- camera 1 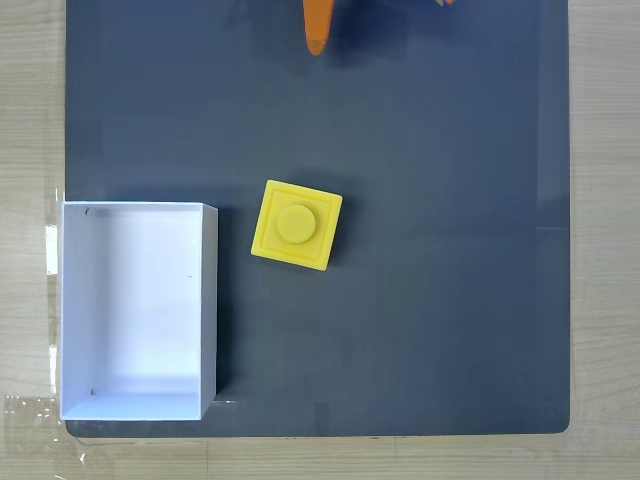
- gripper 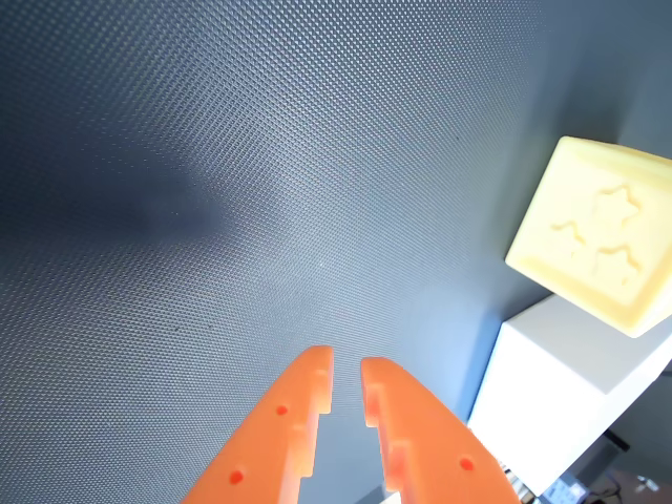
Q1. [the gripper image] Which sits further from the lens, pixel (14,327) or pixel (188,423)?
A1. pixel (188,423)

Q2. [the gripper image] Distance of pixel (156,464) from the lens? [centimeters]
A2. 21.2 centimetres

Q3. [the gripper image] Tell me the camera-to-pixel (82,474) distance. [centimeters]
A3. 18.7 centimetres

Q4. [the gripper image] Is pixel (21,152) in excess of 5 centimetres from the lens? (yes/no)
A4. yes

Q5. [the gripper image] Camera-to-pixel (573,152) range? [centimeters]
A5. 25.1 centimetres

